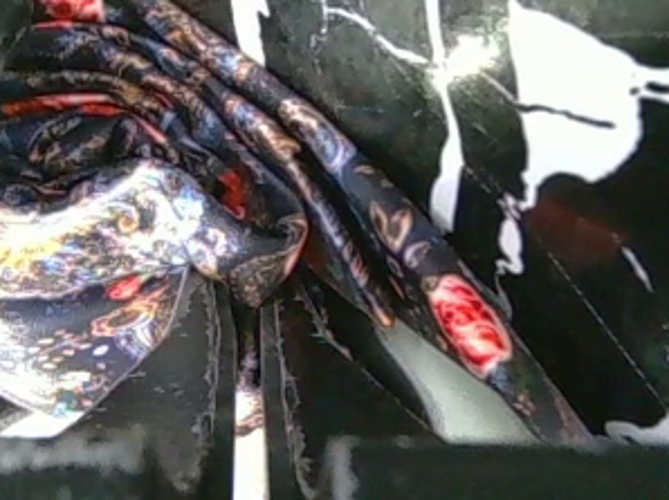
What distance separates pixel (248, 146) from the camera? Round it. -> That's 5 inches.
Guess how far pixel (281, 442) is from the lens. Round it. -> 3 inches or so.
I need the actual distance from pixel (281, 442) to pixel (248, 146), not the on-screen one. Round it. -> roughly 2 inches
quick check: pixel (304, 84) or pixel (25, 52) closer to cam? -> Closer: pixel (304, 84)
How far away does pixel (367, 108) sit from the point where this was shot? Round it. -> It's about 4 inches away.
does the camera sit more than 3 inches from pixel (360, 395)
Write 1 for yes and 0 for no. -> 1
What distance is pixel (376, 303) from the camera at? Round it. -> Estimated at 5 inches.
